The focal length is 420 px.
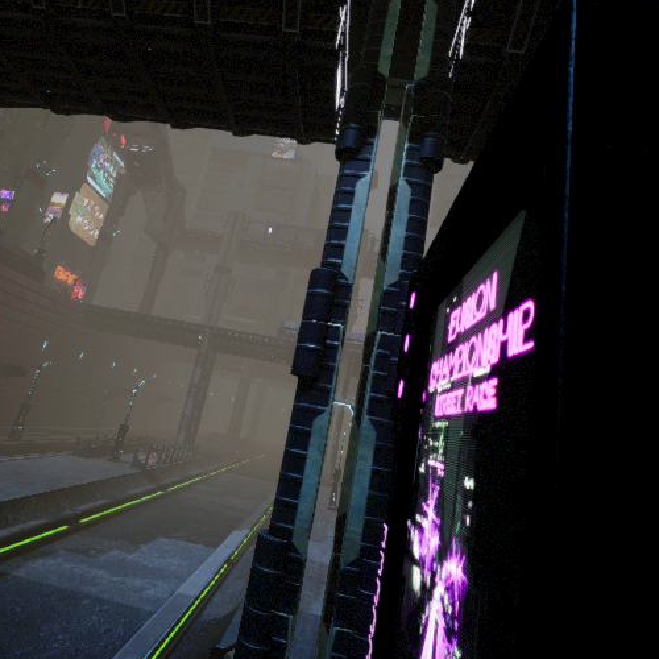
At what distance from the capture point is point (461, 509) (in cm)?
157

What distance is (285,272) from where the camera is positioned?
68.5m

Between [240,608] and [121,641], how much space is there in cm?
295

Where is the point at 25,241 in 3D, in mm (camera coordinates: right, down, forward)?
(-36726, -10636, 48325)

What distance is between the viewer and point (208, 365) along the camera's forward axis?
4268 centimetres

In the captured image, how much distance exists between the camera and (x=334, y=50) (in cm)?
622

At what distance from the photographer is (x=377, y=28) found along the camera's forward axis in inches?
233

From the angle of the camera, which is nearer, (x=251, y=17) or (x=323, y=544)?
(x=251, y=17)

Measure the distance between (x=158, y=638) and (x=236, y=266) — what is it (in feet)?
192

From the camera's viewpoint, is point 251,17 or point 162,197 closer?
point 251,17

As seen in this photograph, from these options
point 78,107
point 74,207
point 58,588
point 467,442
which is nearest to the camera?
point 467,442

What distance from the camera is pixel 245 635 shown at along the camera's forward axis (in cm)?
421

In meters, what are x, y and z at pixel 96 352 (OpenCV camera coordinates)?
(-25.33, 2.45, 44.44)

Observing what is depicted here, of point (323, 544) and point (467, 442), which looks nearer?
point (467, 442)

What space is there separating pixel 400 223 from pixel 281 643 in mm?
4677

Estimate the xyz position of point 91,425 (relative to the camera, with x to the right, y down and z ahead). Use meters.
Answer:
(-26.65, 10.62, 45.99)

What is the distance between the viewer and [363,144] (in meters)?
5.48

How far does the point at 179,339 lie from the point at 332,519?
23.9 metres

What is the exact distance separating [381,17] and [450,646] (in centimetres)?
715

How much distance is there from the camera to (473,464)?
1523 mm

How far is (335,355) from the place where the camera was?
4.84 m

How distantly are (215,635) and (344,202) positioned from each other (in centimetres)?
1123

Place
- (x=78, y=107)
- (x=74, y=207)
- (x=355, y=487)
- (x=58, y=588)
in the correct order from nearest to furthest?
(x=355, y=487) → (x=78, y=107) → (x=58, y=588) → (x=74, y=207)
